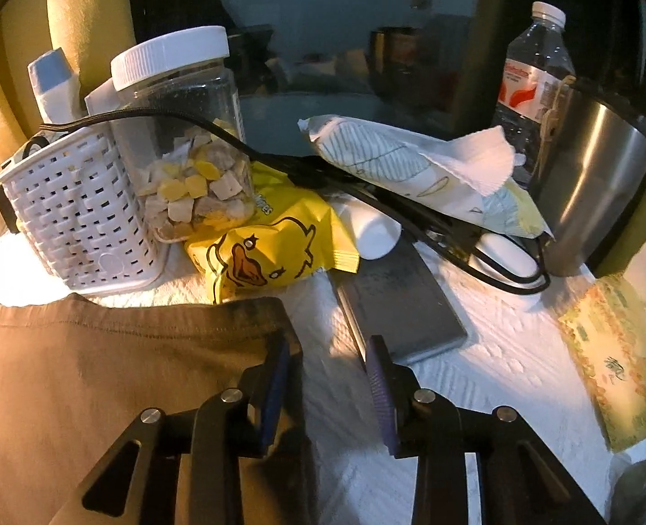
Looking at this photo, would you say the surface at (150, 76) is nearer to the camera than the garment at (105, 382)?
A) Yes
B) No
A
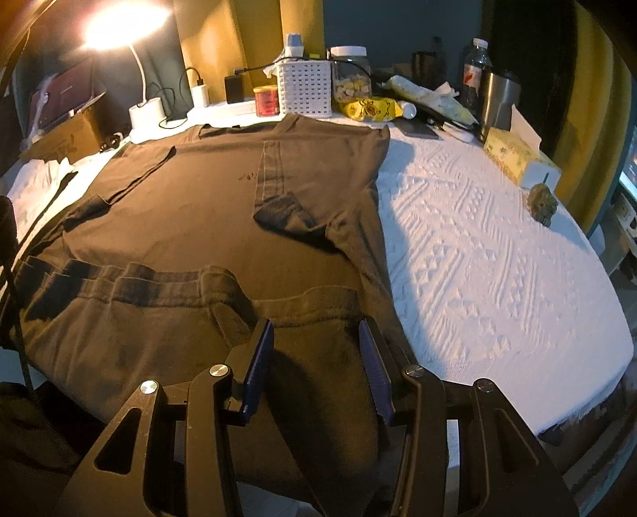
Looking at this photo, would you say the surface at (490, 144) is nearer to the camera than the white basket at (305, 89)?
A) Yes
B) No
A
